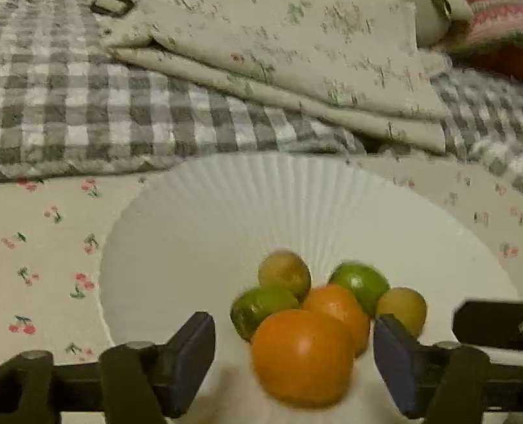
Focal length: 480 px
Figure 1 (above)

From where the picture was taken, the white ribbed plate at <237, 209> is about 278 millimeters away.
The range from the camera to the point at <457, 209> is 339 millimeters.
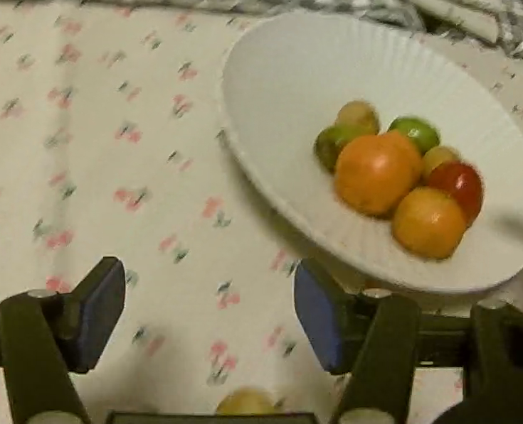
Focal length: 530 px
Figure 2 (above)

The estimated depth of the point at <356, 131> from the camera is 297 millimeters.
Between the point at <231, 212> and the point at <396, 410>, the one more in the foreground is the point at <396, 410>.
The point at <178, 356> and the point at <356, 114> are 179 millimeters apart.
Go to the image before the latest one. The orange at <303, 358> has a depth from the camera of 179 millimeters.
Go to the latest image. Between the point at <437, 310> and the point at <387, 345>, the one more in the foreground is the point at <387, 345>.
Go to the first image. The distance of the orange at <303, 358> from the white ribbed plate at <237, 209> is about 118 millimeters.
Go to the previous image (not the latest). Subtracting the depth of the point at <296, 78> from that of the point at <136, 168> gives -67 millimeters.
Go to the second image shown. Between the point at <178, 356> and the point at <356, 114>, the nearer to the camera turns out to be the point at <178, 356>.
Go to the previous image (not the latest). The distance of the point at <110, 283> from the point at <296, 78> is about 251 millimeters.
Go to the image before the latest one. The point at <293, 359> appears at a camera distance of 180 millimeters.
